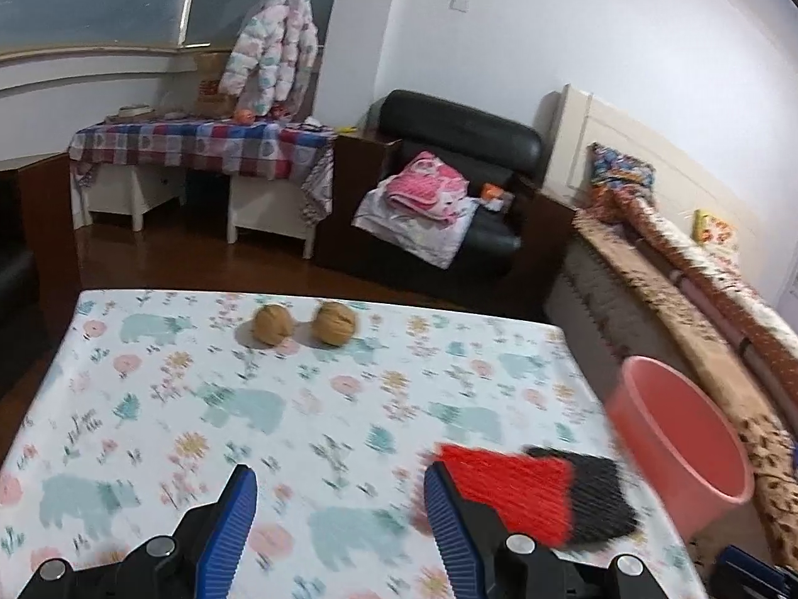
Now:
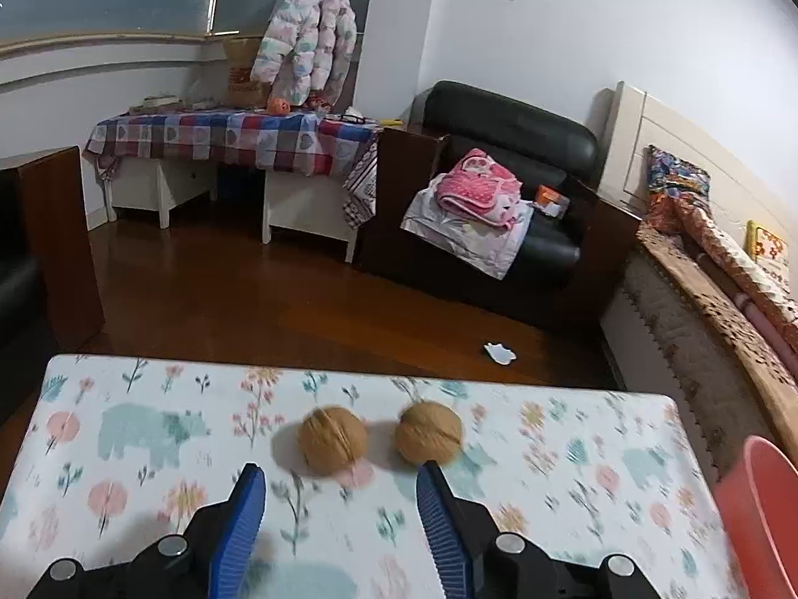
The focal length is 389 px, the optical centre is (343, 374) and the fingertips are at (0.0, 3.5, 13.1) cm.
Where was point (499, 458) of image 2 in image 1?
[389, 345]
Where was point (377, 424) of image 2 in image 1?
[303, 322]
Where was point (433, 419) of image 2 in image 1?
[334, 310]
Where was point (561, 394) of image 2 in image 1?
[444, 313]
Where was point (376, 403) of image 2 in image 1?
[303, 311]
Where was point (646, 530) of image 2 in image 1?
[517, 403]
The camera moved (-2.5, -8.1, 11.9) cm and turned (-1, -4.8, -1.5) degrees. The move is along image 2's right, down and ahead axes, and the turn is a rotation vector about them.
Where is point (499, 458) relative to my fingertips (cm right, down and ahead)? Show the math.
Match in image 1: (389, 345)
Lens distortion: small
With the camera's turn undone = (389, 345) rotated by (1, 4.8, 1.5) degrees = (423, 339)
Parallax in y = 339 - 458 = -119 px
Pixels from centre = 339 - 374 = -35 px
Depth = (focal length * move down - pixels from centre * move ahead) / parallax = (389 * (-8.1) - (-35) * 11.9) / (-119) = (-3150.9 - (-416.5)) / (-119) = -2734.4 / (-119) = 23.0 cm
Right of the camera ≈ 9.9 cm
Down from the camera ≈ 5.3 cm
From the fingertips = (right, down, depth) - fingertips = (9.9, 5.3, 23.0) - (0.0, 3.5, 13.1) = (9.9, 1.8, 9.9) cm
Is that point where the fingertips would close? no
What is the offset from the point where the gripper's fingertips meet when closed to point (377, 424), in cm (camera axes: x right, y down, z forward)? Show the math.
Match in image 1: (303, 322)
Lens distortion: small
With the camera's turn undone = (303, 322) rotated by (1, 4.8, 1.5) degrees = (337, 315)
Parallax in y = 315 - 424 = -109 px
Pixels from centre = 315 - 374 = -59 px
Depth = (focal length * move down - pixels from centre * move ahead) / parallax = (389 * (-8.1) - (-59) * 11.9) / (-109) = (-3150.9 - (-702.1)) / (-109) = -2448.8 / (-109) = 22.5 cm
Right of the camera = (x - centre x) * depth / focal length = (377 - 343) * 22.5 / 389 = 2.0 cm
Down from the camera = (y - centre y) * depth / focal length = (424 - 374) * 22.5 / 389 = 2.9 cm
From the fingertips = (right, down, depth) - fingertips = (2.0, 2.9, 22.5) - (0.0, 3.5, 13.1) = (2.0, -0.6, 9.4) cm
Is that point where the fingertips would close? no
